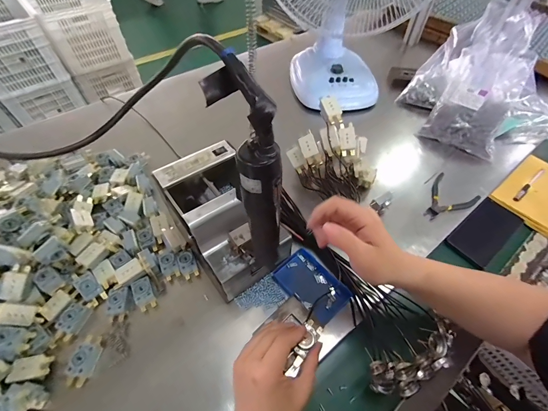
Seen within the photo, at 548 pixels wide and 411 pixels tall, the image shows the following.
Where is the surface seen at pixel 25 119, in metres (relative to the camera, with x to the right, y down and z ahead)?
(-1.504, -0.522, 1.789)

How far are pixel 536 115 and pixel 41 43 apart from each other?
7.412 feet

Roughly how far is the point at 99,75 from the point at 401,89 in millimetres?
1899

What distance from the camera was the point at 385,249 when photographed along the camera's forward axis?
11.83 inches

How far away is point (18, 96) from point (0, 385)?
1.933 metres

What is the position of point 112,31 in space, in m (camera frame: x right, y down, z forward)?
(-0.986, -1.067, 1.787)

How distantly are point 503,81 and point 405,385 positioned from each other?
0.701 meters

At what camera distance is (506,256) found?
19.73 inches

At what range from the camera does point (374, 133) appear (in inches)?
33.43

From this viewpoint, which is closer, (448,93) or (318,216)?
(318,216)

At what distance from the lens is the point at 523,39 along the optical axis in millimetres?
749

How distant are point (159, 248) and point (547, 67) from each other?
47.26 inches

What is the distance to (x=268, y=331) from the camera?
1.179 ft

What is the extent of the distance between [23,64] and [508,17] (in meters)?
2.209

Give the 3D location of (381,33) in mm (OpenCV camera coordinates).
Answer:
(398, -634, 1022)

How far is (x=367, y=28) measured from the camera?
1.024 m

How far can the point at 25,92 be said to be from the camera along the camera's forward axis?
1.694 m

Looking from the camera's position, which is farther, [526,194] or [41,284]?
[526,194]

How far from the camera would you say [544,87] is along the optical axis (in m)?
0.828

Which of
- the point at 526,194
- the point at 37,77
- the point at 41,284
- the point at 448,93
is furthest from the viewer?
the point at 37,77

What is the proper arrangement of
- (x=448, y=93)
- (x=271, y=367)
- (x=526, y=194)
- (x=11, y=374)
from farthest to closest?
1. (x=448, y=93)
2. (x=526, y=194)
3. (x=11, y=374)
4. (x=271, y=367)

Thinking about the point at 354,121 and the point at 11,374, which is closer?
the point at 11,374

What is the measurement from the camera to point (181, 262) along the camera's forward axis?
0.464 meters
